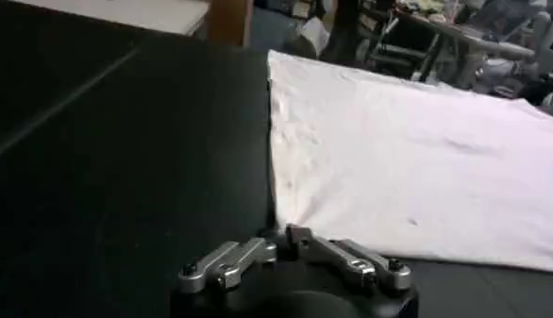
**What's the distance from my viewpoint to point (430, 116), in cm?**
Around 48.9 centimeters

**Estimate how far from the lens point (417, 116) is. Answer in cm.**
Around 48.0 centimeters

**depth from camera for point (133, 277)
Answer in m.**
Around 0.185 meters

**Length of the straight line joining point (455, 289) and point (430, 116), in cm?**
Around 32.7 centimeters

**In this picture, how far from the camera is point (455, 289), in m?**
Around 0.226 meters

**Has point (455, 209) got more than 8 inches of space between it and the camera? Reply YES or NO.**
YES

